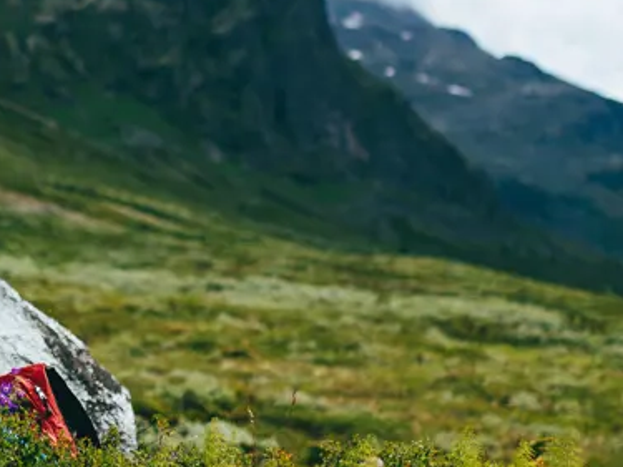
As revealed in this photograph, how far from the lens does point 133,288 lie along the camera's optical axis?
2153 inches

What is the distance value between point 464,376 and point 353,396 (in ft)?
21.9

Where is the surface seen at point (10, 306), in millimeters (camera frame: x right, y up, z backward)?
(-4526, -1114, -12544)

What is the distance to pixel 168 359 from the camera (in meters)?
30.8

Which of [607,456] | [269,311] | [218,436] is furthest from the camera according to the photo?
[269,311]

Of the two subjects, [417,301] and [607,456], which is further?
[417,301]

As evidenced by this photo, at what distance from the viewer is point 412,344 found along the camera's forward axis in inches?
1663

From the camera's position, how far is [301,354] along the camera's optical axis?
119ft

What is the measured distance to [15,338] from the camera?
11780mm

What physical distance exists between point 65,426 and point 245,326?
34906mm

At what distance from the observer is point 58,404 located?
779 cm

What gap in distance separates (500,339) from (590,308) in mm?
23415

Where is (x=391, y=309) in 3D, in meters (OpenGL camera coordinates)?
(4.80, -4.84, -56.97)

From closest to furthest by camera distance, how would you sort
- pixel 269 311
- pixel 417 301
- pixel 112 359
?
pixel 112 359 → pixel 269 311 → pixel 417 301

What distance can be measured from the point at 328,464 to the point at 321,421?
16.9 m

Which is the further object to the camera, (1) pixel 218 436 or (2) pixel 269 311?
(2) pixel 269 311

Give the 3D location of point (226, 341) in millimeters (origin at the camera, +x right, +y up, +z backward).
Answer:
(-3602, -4520, -36272)

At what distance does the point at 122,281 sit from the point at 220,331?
2074 cm

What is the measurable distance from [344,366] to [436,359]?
5189 mm

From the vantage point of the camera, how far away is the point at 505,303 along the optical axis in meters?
67.0

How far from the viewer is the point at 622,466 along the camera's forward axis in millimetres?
23912

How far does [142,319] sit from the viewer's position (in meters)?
39.7

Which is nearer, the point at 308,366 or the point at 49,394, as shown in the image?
the point at 49,394
